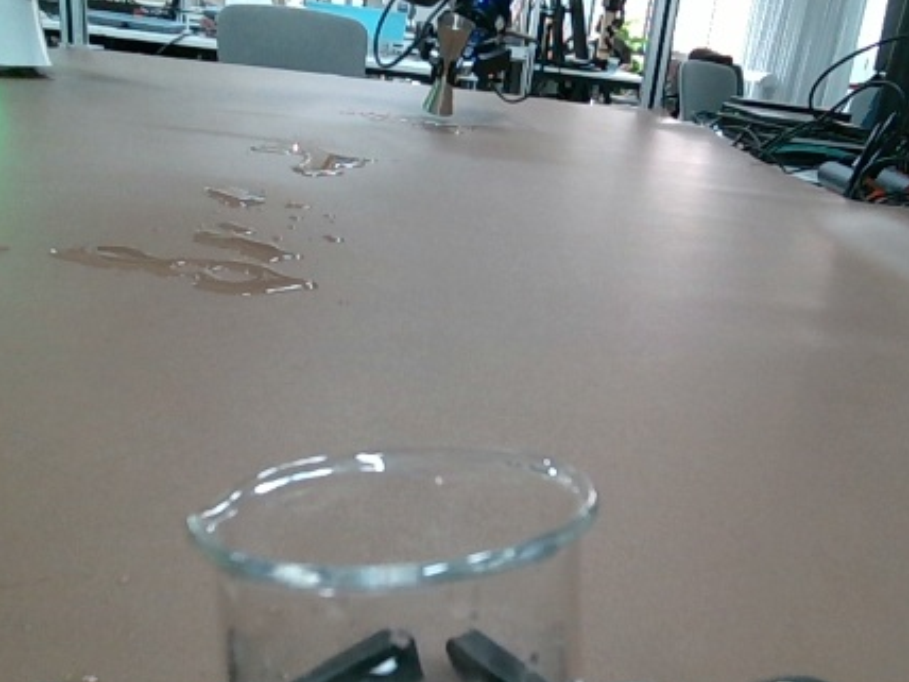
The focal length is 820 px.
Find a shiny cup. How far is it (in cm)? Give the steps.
Position in the image: (400, 585)
Endpoints: (228, 646), (576, 646)
Size in pixels = 576 − 228 = 348 px
True size ≈ 4.9 cm
Depth = focal length × true size ÷ size in pixels = 820 × 4.9 ÷ 348 = 11.5 cm
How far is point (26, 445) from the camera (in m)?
0.228
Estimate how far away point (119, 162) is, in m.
0.603
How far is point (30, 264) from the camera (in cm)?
37.3
